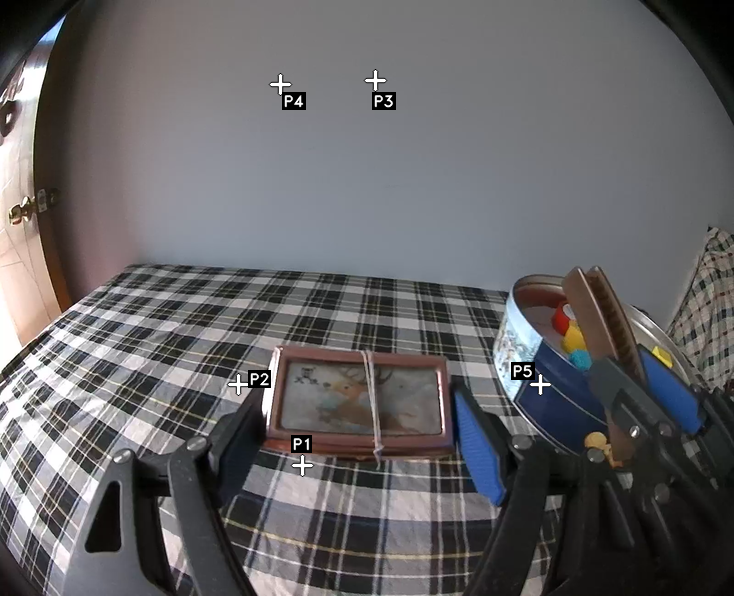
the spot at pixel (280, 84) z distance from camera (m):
0.289
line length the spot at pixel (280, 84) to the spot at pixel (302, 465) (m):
0.449
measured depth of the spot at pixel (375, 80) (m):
0.279
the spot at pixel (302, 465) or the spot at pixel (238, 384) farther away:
spot at pixel (238, 384)
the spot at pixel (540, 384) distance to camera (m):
0.172
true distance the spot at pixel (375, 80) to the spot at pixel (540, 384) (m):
0.396
